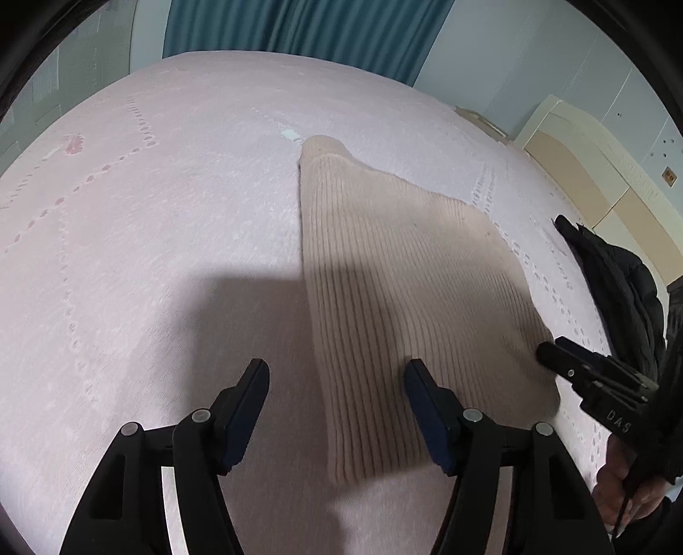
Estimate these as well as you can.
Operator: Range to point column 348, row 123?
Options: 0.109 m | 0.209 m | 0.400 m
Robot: 0.400 m
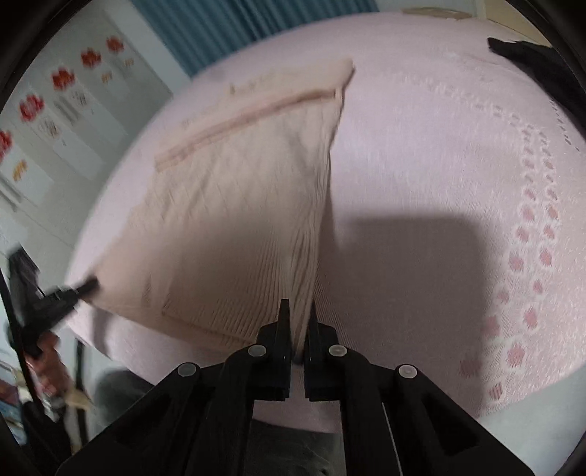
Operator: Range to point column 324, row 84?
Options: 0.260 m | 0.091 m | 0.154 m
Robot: 0.260 m
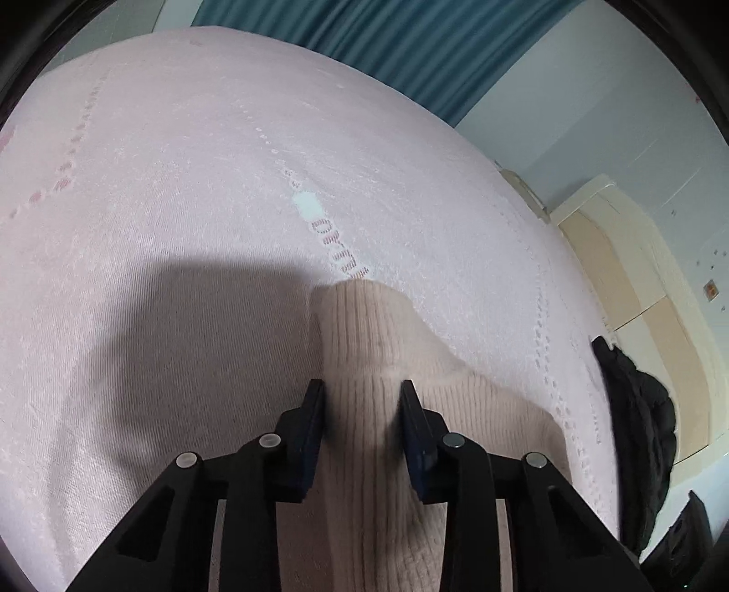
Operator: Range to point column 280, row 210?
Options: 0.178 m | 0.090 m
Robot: 0.178 m
